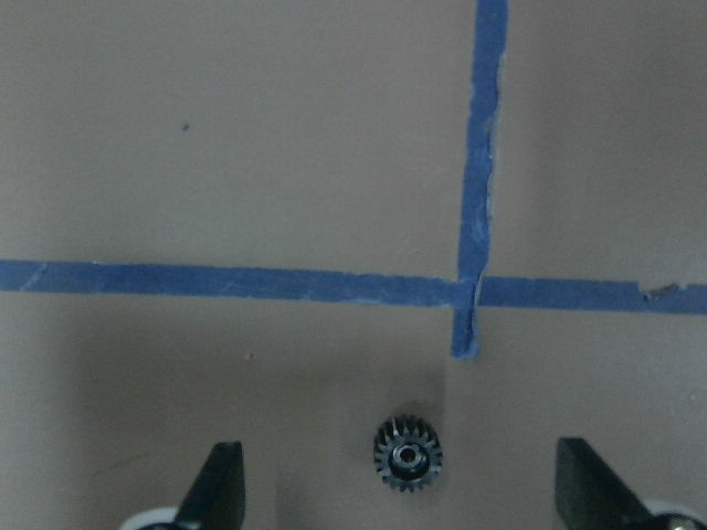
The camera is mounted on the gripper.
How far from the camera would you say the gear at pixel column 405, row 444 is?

The camera sees the gear at pixel column 405, row 444 at a depth of 166 millimetres.

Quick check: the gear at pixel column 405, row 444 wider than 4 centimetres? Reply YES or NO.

NO

